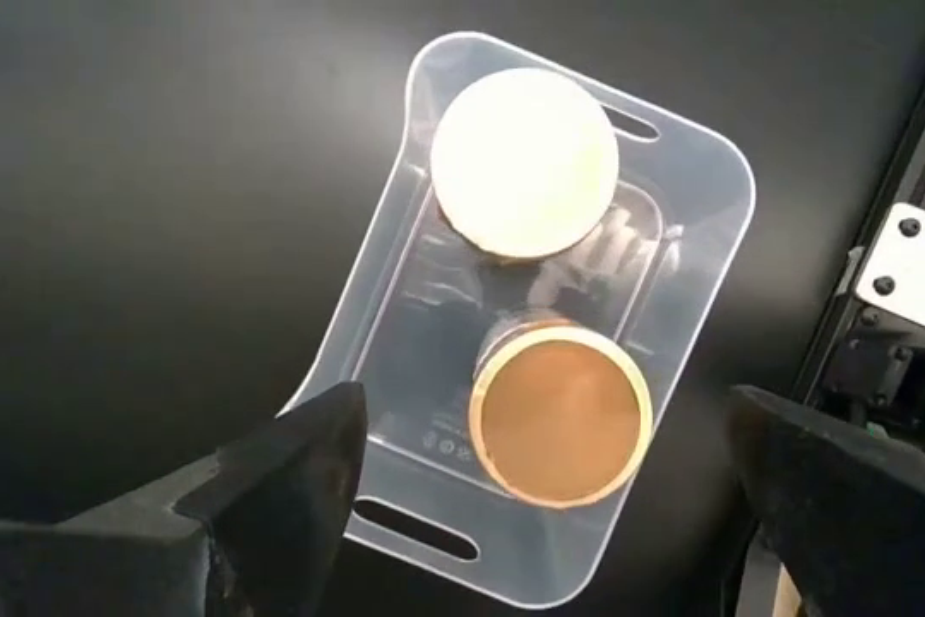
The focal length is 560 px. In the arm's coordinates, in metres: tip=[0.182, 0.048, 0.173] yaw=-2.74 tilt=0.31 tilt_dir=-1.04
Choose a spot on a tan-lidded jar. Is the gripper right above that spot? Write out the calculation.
Tan-lidded jar: at (560, 415)
Where the gripper would land: (536, 365)
Offset right in the picture ≈ 0.007 m
Offset up in the picture ≈ -0.015 m
Picture right, in the arm's axes = (cos(yaw), sin(yaw)) = (cos(-2.74), sin(-2.74)) = (-0.920, -0.391)
Picture up, in the arm's axes = (-sin(yaw), cos(yaw)) = (0.391, -0.920)
Move = offset right · picture right + offset up · picture up = 0.007 · (-0.920, -0.391) + (-0.015) · (0.391, -0.920) = (-0.012, 0.011) m
Goal = tip + move = (0.182, 0.048) + (-0.012, 0.011) = (0.170, 0.059) m
Distance to move = √((-0.012)² + 0.011²) = 0.016 m
Lined up (within 0.02 m)? 0.016 < 0.02, so yes
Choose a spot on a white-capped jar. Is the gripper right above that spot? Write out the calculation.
White-capped jar: at (521, 161)
Where the gripper would land: (536, 365)
Offset right in the picture ≈ -0.006 m
Offset up in the picture ≈ 0.060 m
Picture right, in the arm's axes = (cos(yaw), sin(yaw)) = (cos(-2.74), sin(-2.74)) = (-0.920, -0.391)
Picture up, in the arm's axes = (-sin(yaw), cos(yaw)) = (0.391, -0.920)
Move = offset right · picture right + offset up · picture up = -0.006 · (-0.920, -0.391) + 0.060 · (0.391, -0.920) = (0.029, -0.053) m
Goal = tip + move = (0.182, 0.048) + (0.029, -0.053) = (0.211, -0.005) m
Distance to move = √(0.029² + (-0.053)²) = 0.060 m
Lined up (within 0.02 m)? 0.060 ≥ 0.02, so no
